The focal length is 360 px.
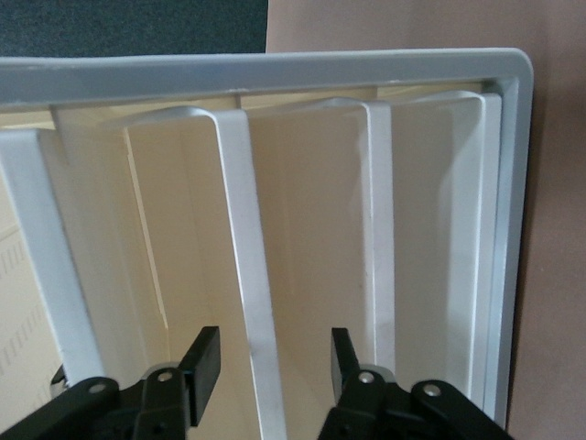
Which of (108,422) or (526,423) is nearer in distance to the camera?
(108,422)

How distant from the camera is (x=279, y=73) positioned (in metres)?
0.13

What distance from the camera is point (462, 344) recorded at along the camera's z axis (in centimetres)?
22.4

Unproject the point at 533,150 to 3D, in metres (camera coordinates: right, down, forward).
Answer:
(0.127, -0.039, 0.188)

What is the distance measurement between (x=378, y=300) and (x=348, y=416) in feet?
0.31

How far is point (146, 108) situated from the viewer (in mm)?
133

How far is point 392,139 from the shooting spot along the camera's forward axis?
6.61 inches

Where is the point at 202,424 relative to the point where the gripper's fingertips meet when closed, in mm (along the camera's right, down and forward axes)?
(-48, 65, 58)

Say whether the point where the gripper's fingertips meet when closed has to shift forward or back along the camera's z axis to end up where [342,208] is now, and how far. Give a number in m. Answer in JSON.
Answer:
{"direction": "forward", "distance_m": 0.034}

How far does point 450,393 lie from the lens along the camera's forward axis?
0.10 meters

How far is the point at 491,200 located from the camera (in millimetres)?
192

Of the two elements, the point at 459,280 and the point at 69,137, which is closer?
the point at 69,137

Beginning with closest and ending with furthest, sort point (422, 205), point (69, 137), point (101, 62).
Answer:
1. point (101, 62)
2. point (69, 137)
3. point (422, 205)

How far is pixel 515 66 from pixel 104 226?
8.37 inches

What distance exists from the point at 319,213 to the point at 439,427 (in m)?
0.15

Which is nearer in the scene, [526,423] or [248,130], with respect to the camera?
[248,130]

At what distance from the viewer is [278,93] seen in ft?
0.44

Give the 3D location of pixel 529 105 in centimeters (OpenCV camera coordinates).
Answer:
(12.0, -6.0, 18.0)

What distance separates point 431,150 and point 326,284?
110 millimetres

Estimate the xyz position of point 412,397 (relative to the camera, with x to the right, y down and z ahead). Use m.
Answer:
(0.035, 0.052, 0.107)

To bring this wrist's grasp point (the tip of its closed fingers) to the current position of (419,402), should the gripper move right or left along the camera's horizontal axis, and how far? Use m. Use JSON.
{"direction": "right", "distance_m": 0.046}

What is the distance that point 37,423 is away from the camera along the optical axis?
0.09 m

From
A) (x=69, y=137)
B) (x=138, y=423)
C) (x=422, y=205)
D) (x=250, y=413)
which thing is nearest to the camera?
(x=138, y=423)

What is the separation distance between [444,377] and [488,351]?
44 mm

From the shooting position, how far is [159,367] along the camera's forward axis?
0.403 ft

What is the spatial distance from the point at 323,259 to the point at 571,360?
0.15 meters

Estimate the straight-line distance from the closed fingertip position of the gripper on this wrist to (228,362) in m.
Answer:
0.06
